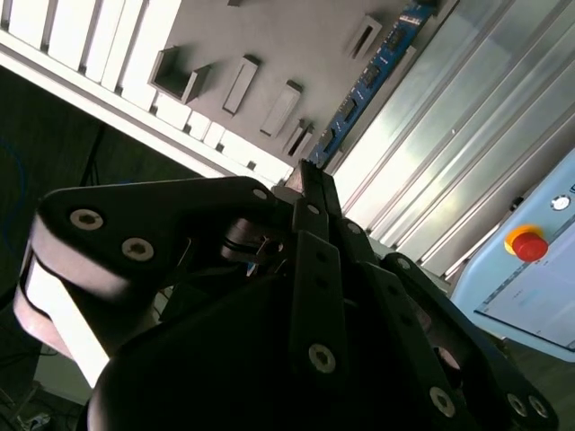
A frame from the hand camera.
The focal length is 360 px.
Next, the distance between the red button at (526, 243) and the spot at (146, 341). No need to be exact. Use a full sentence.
The red button at (526, 243) and the spot at (146, 341) are 0.39 m apart.
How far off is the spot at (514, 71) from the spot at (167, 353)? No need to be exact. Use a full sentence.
The real-world distance between the spot at (167, 353) and the spot at (514, 71) is approximately 0.39 m.
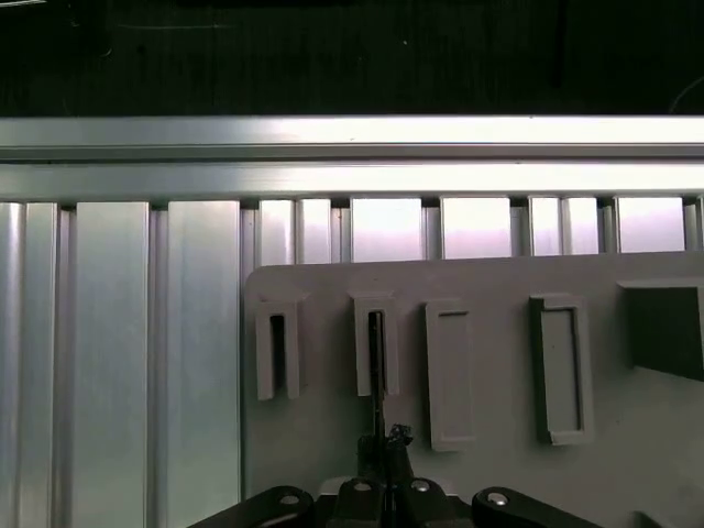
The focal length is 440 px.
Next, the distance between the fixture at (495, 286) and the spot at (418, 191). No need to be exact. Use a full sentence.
The fixture at (495, 286) and the spot at (418, 191) are 0.05 m apart.
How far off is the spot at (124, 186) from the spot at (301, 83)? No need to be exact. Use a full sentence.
The real-world distance between the spot at (301, 83) and the spot at (124, 186) is approximately 0.90 m.
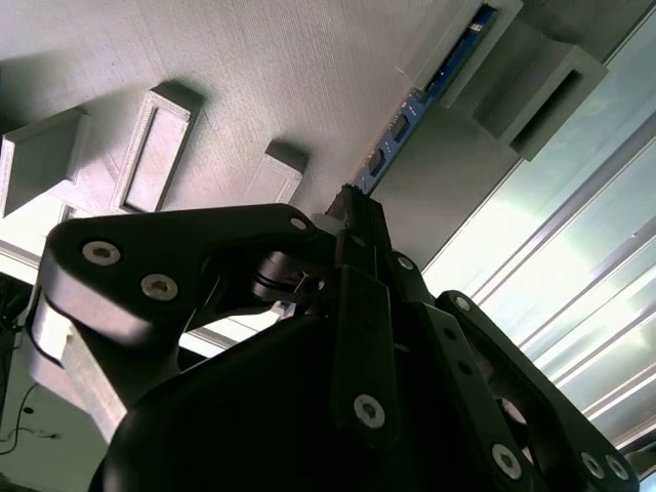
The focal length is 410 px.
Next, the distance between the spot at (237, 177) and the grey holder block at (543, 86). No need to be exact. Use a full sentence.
The spot at (237, 177) and the grey holder block at (543, 86) are 0.12 m apart.
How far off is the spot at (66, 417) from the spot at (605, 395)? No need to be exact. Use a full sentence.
The real-world distance between the spot at (605, 395) and the spot at (66, 417) is approximately 1.76 m.
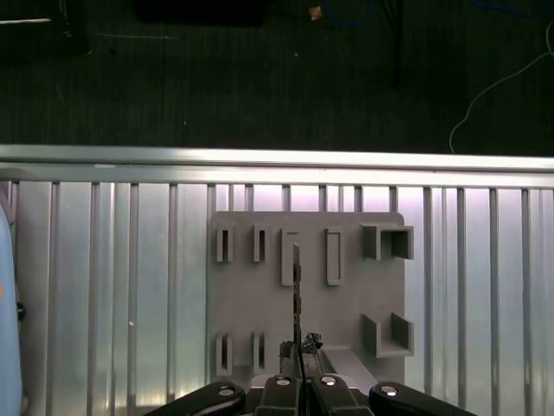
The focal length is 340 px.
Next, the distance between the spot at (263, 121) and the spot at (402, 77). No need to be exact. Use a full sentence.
The spot at (263, 121) and the spot at (402, 77) are 0.54 m apart.
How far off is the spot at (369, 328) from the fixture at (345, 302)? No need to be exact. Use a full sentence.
The real-world distance between the fixture at (345, 302) and the spot at (369, 328) is approximately 0.03 m.
